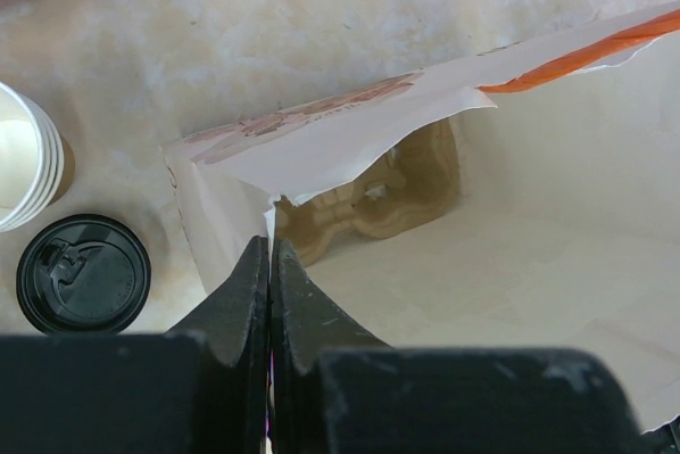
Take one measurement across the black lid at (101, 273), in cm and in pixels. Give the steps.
Physical span ≈ 9.3 cm
Opposite edges: (17, 273), (150, 273)
Apparent span = 150 − 17 = 133 px
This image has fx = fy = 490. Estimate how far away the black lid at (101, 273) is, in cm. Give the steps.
Depth = focal length × physical span / apparent span = 490 × 9.3 / 133 = 34.3 cm
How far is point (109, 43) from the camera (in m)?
0.390
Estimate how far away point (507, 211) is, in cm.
33.0
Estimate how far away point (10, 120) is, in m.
0.335
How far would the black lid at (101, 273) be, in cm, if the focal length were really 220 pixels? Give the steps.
Depth = focal length × physical span / apparent span = 220 × 9.3 / 133 = 15.4 cm
